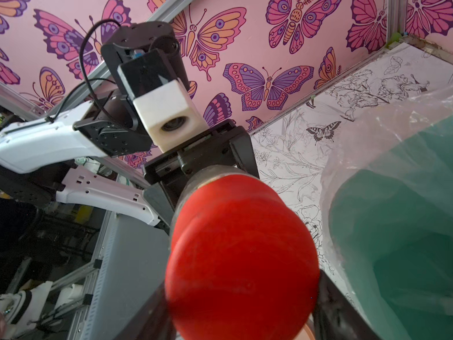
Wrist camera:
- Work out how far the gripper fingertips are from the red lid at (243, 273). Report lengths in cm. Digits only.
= 2.6
